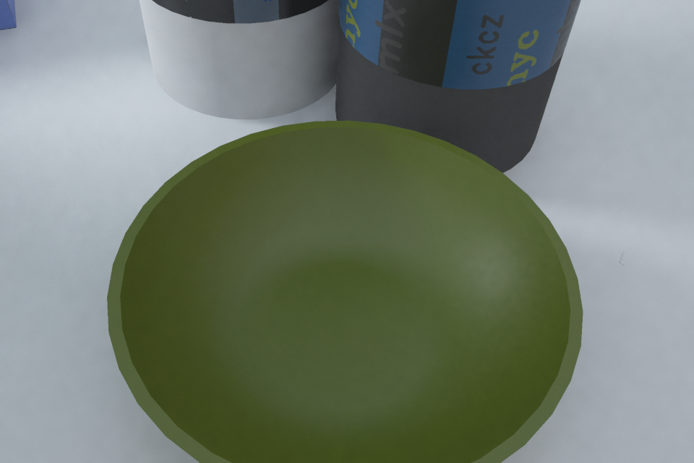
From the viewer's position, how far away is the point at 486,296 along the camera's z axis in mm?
196

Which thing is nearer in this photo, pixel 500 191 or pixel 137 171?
pixel 500 191

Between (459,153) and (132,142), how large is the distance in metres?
0.117

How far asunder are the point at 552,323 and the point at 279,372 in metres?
0.071

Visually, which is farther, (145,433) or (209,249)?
(209,249)

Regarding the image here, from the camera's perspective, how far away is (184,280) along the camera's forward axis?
19.0 cm

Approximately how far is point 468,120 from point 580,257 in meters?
0.056

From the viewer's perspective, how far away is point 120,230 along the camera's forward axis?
220 millimetres

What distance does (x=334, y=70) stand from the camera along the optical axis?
26.7 centimetres

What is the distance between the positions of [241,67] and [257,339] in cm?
9.9

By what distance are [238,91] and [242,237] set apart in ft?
0.219

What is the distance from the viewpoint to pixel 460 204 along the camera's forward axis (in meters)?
0.206

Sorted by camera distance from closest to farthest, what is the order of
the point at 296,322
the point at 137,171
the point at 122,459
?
the point at 122,459
the point at 296,322
the point at 137,171

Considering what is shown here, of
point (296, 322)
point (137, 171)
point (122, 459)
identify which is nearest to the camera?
point (122, 459)

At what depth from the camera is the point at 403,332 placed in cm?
19.5

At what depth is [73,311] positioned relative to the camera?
0.199 metres

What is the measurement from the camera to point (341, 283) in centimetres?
20.5

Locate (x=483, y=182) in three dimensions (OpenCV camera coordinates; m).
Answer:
(0.039, -0.014, 0.201)

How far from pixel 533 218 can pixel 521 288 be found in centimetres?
1.9

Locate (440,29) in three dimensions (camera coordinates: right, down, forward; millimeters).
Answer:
(26, -56, 196)

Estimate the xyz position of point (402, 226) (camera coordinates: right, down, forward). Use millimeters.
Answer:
(17, -1, 213)

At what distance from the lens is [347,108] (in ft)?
0.795
